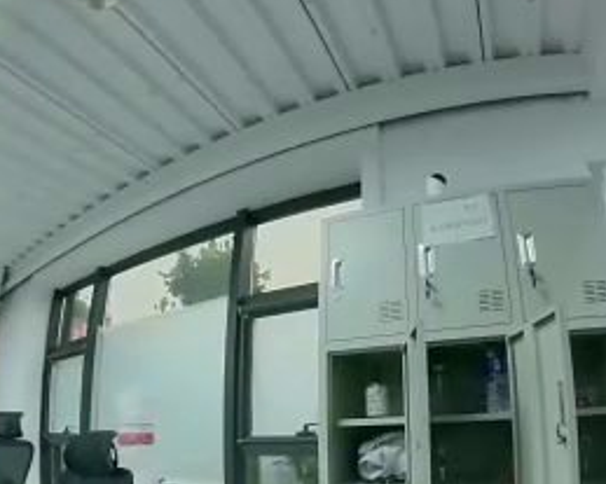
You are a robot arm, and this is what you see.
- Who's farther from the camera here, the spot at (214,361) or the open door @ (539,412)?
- The spot at (214,361) is the more distant one.
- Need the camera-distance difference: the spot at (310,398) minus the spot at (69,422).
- About -1.10 m.
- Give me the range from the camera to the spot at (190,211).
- 2.74 m from the camera.
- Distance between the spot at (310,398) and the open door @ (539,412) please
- 1.36 m
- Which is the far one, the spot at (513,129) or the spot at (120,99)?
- That's the spot at (120,99).
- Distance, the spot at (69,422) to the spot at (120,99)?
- Close to 2.72 m.
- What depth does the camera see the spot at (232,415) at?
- The spot at (232,415) sits about 1.89 m away.
